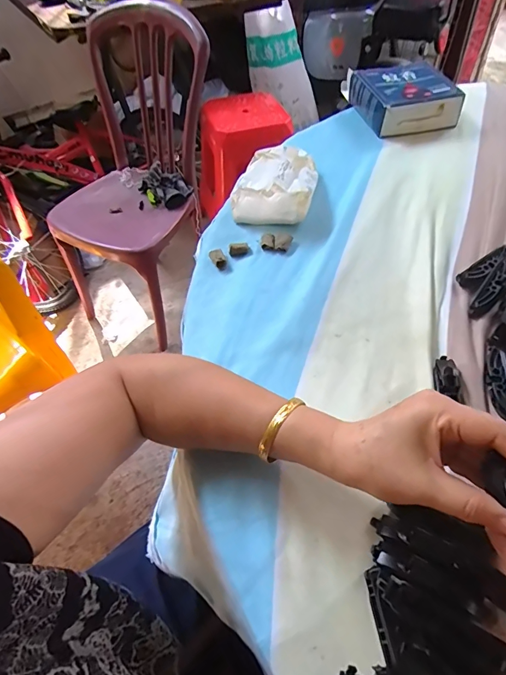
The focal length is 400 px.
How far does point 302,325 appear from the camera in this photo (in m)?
0.431

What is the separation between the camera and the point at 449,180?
1.914 feet

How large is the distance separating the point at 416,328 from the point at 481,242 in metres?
0.178

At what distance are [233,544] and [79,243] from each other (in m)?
1.169

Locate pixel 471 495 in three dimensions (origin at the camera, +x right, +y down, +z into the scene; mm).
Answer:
(123, 89, 222)

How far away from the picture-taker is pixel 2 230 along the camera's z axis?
1.677 metres

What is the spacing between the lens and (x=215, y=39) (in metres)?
2.409

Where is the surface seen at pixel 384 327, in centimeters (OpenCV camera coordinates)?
(14.0, -1.0, 42.3)

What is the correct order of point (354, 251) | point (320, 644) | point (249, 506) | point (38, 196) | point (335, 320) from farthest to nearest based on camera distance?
point (38, 196), point (354, 251), point (335, 320), point (249, 506), point (320, 644)

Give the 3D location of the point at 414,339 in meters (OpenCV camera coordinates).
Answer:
(0.166, 0.002, 0.409)

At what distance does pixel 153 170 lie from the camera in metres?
1.260

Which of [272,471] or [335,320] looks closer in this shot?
[272,471]

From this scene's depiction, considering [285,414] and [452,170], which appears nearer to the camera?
[285,414]

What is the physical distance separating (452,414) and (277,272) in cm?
29.9

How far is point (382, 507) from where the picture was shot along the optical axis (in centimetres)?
31.5

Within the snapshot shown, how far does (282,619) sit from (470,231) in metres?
0.487

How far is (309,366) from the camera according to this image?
398 millimetres

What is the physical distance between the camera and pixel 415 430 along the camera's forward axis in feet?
0.771

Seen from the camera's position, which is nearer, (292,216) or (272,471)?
(272,471)

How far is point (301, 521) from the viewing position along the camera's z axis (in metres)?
0.313

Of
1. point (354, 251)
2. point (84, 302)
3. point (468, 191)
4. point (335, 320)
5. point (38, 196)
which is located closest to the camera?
point (335, 320)

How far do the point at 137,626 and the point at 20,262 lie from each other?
1.610 m

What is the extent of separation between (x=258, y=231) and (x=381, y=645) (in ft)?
1.440
